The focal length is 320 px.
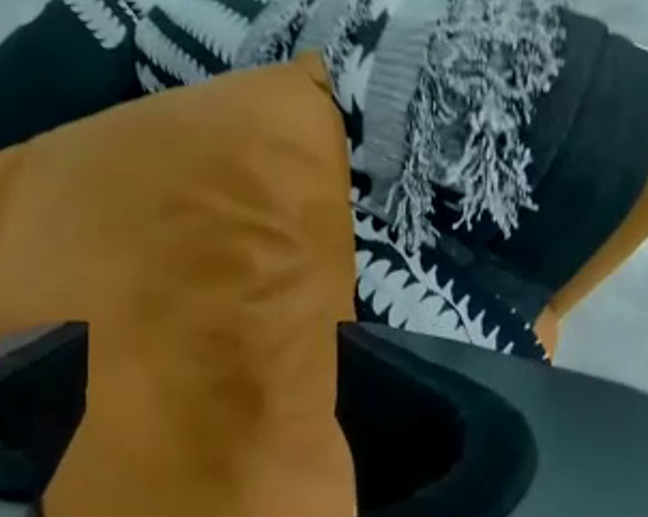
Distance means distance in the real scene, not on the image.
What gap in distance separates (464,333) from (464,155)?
0.148m

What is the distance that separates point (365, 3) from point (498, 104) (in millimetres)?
111

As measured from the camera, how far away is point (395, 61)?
17.4 centimetres

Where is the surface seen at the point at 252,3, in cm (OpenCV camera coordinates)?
(-5.0, -22.8, 23.1)

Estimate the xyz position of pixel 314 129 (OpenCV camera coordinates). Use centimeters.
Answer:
(-0.3, -7.9, 19.6)

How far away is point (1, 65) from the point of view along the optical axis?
0.772 feet

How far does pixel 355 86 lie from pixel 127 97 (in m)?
0.361

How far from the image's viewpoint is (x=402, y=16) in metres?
0.170

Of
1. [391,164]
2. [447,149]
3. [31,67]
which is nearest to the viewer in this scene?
[447,149]

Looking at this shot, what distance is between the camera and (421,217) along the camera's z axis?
0.237 metres

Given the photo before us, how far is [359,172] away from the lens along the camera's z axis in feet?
0.853

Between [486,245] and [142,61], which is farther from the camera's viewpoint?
[142,61]

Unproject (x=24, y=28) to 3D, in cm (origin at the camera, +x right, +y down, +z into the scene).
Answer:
(-39.4, -30.0, 23.8)

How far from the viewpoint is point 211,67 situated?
0.858 feet

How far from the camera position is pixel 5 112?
0.260 m

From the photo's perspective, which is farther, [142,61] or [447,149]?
[142,61]

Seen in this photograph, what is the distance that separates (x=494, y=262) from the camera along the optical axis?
0.278m

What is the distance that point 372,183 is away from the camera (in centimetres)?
26.0

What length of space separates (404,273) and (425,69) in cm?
15.8

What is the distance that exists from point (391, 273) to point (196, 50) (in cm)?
28.5

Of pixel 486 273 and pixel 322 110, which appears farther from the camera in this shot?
pixel 486 273

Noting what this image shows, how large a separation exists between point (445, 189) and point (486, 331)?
0.133m

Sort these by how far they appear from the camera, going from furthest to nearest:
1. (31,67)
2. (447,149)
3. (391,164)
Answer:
(31,67), (391,164), (447,149)
